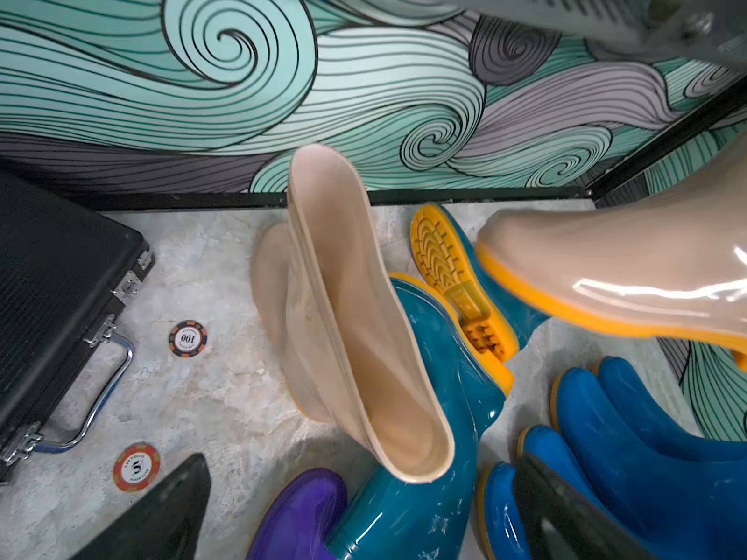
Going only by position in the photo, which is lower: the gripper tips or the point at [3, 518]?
The point at [3, 518].
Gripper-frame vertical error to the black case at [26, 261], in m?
0.027 metres down.
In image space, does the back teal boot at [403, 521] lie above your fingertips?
No.
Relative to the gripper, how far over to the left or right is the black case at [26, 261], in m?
0.320 metres left.
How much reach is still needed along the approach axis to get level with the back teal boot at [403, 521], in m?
Roughly 0.118 metres.
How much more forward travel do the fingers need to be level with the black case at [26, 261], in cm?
Roughly 21.6 centimetres.
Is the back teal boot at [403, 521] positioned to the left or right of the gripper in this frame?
Right.
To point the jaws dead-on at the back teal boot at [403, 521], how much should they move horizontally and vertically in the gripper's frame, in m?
0.042 metres right, then 0.251 metres down.
